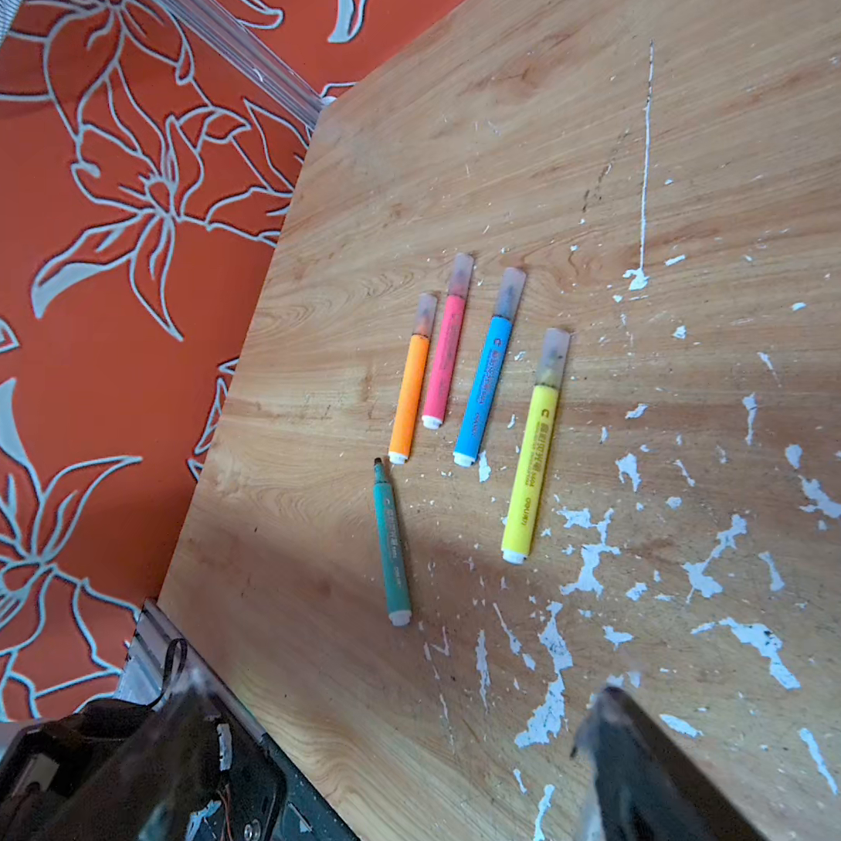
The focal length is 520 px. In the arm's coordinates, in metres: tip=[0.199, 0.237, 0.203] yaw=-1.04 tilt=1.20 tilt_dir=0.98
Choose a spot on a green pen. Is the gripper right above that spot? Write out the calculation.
Green pen: at (390, 544)
Spot straight below the gripper: (746, 727)
Error right in the image ≈ -0.190 m
Error up in the image ≈ 0.111 m
Image right, in the arm's axes = (cos(yaw), sin(yaw)) = (cos(-1.04), sin(-1.04)) = (0.506, -0.862)
Image up, in the arm's axes = (-sin(yaw), cos(yaw)) = (0.862, 0.506)
Move = error right * image right + error up * image up = -0.190 * (0.506, -0.862) + 0.111 * (0.862, 0.506) = (0.000, 0.220) m
Goal = tip + move = (0.199, 0.237) + (0.000, 0.220) = (0.199, 0.457) m
Length of the move = sqrt(0.000^2 + 0.220^2) = 0.220 m
Lined up (within 0.02 m)? 0.220 >= 0.02, so no
